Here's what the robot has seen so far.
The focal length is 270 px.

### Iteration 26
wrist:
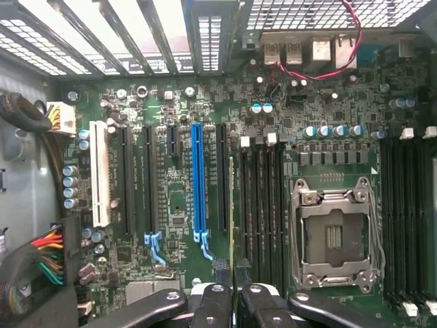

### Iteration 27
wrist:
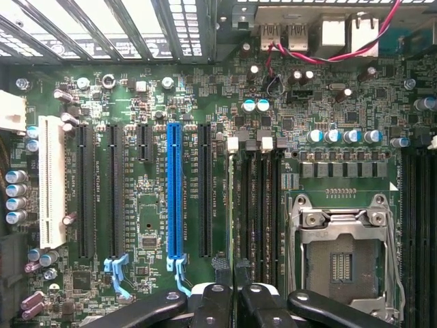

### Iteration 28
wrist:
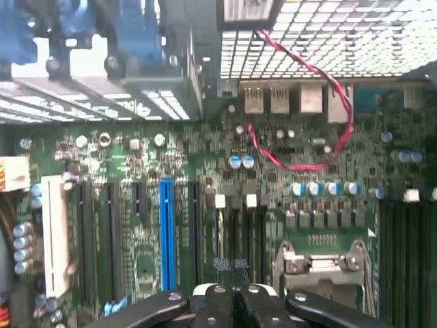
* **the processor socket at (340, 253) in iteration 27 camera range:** 19cm
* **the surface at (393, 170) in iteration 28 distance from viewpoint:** 20cm
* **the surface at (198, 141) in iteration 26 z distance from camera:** 22cm
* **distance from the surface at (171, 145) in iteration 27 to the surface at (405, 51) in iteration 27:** 18cm
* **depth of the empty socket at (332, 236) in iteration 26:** 23cm
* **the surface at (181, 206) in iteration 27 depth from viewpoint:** 18cm
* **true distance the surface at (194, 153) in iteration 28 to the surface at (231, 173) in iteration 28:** 3cm
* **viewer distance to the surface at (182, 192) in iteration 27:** 19cm
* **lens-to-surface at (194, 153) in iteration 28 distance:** 20cm
